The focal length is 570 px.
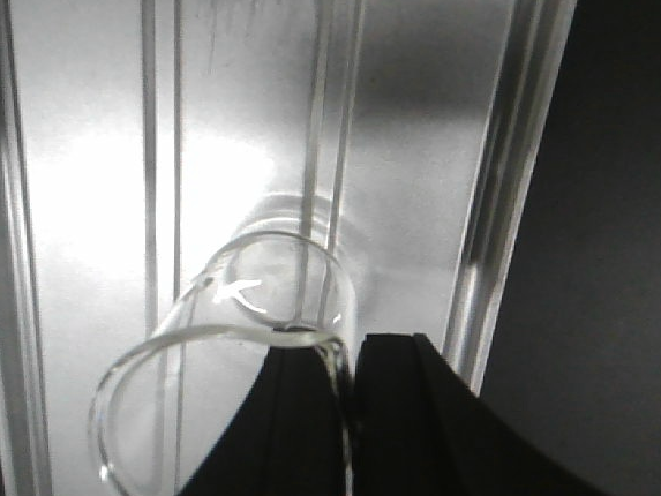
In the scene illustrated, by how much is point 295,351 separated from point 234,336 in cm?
8.9

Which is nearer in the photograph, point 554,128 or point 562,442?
point 554,128

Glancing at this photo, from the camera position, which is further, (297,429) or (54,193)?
(54,193)

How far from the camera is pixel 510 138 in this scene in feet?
0.475

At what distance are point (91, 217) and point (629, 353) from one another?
15.5 cm

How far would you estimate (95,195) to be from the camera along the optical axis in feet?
0.528

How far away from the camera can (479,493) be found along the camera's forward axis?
6.5cm

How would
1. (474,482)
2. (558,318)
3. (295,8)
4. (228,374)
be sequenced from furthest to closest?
1. (228,374)
2. (558,318)
3. (295,8)
4. (474,482)

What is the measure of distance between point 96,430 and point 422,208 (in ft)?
0.432

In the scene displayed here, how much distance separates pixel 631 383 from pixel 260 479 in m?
0.131

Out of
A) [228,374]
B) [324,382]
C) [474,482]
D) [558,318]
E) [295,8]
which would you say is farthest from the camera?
[228,374]

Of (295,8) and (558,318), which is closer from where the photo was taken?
(295,8)

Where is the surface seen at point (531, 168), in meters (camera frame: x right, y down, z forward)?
(0.052, -0.021, 0.146)

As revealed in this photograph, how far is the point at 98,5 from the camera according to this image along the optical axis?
143 mm

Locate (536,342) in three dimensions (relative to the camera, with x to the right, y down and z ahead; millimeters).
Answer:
(58, 26, 161)

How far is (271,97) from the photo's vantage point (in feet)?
0.476

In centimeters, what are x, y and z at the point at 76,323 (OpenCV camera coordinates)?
(-7.6, 2.3, 17.6)

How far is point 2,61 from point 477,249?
135 mm

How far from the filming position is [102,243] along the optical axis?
0.166m

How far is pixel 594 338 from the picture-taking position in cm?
15.8

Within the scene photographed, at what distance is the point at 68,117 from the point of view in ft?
0.504

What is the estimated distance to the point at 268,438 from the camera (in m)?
0.080

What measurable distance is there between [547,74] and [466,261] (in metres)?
0.053
